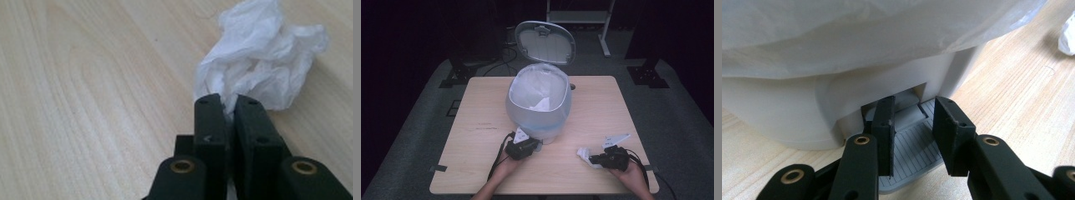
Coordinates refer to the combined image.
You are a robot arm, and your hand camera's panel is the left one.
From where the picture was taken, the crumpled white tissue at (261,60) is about 0.11 metres away.
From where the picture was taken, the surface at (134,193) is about 0.13 metres away.
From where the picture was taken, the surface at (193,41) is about 0.15 metres away.
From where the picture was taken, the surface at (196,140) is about 0.08 metres away.
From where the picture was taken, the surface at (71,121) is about 0.15 metres away.
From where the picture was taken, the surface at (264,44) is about 0.11 metres away.
